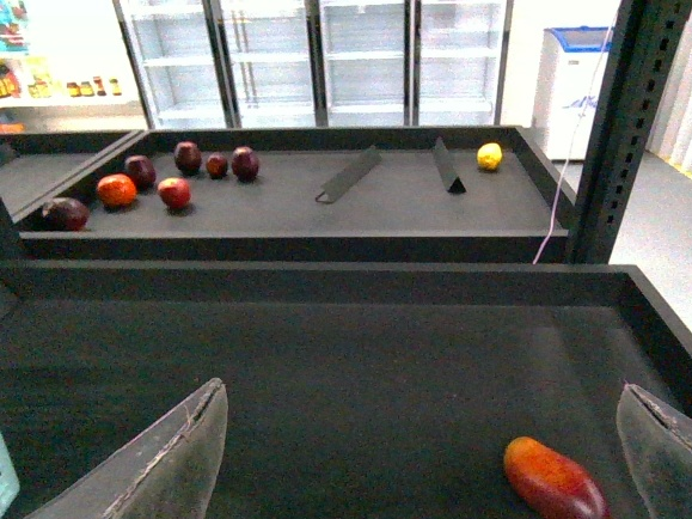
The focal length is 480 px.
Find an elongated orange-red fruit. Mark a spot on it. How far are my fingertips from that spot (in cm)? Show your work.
Where the fingertips would meet: at (420, 399), depth: about 10.0 cm
Elongated orange-red fruit: at (556, 484), depth: about 48.0 cm
Forward = object depth - fingertip depth = 48.0 - 10.0 = 38.0 cm
Right of the fingertips: about 16.8 cm
Down from the fingertips: about 17.2 cm
Total distance = sqrt(forward^2 + right^2 + down^2) = sqrt(38.0^2 + 16.8^2 + 17.2^2) = 45.0 cm
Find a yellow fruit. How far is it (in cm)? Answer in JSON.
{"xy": [489, 157], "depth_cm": 134.6}
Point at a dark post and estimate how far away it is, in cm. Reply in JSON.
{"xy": [622, 120], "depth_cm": 69.1}
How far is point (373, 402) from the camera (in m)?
0.646
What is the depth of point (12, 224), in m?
0.887
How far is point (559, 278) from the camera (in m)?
0.798
